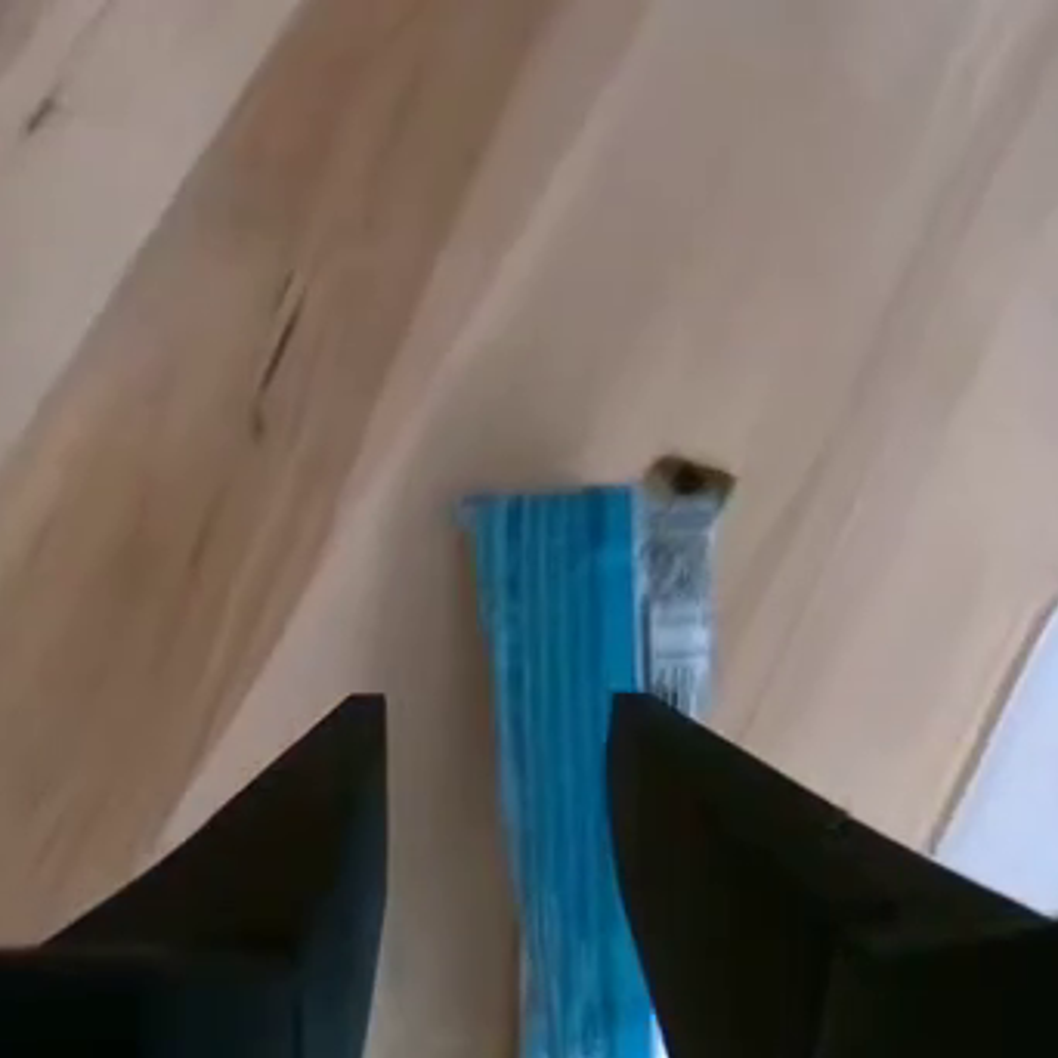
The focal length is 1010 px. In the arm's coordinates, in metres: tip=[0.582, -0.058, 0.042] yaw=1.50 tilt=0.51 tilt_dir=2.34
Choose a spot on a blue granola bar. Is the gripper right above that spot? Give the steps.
Blue granola bar: at (576, 713)
Where the gripper would land: (377, 686)
Gap right in the image ~ 0.022 m
Gap up in the image ~ -0.002 m
Image right, in the arm's axes = (cos(yaw), sin(yaw)) = (cos(1.50), sin(1.50)) = (0.071, 0.997)
Image up, in the arm's axes = (-sin(yaw), cos(yaw)) = (-0.997, 0.071)
Move = gap right * image right + gap up * image up = 0.022 * (0.071, 0.997) + (-0.002) * (-0.997, 0.071) = (0.004, 0.022) m
New position = tip + move = (0.582, -0.058) + (0.004, 0.022) = (0.586, -0.036) m
Distance to move = sqrt(0.004**2 + 0.022**2) = 0.022 m
Lined up (within 0.02 m)? 0.022 >= 0.02, so no
